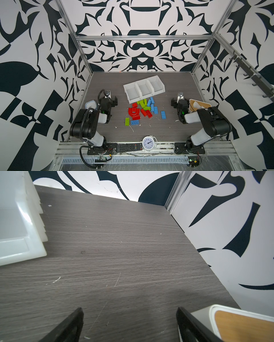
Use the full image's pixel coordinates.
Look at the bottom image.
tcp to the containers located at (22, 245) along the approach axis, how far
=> 5.9 centimeters.
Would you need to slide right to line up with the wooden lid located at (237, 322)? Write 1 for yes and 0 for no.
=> 1
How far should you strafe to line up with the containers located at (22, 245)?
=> Left: 14.1 centimeters.
